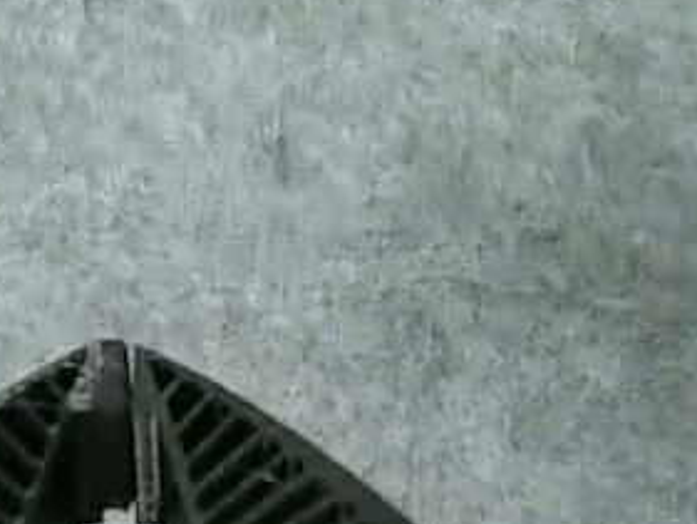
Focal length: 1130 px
Give the depth of the surface at (x=554, y=157) relative to the camera. Give it in cm. Return JSON.
Answer:
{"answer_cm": 24.5}
Give the depth of the surface at (x=599, y=202) relative to the camera. Give it in cm. Return JSON.
Answer:
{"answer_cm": 24.6}
Give the depth of the surface at (x=566, y=468) relative to the camera. Give it in cm. Return JSON.
Answer:
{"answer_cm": 24.3}
Give the depth of the surface at (x=274, y=242) relative to the camera. Give it in cm. Return JSON.
Answer:
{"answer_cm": 23.8}
Give the depth of the surface at (x=484, y=281) relative to the camera. Give it in cm. Return JSON.
Answer:
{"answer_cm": 24.2}
Give the depth of the surface at (x=360, y=512) relative to the camera. Give it in cm. Return JSON.
Answer:
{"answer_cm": 10.2}
How far away does the surface at (x=656, y=460) sit from the point where this was shot in cm? Return JSON.
Answer:
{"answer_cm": 24.5}
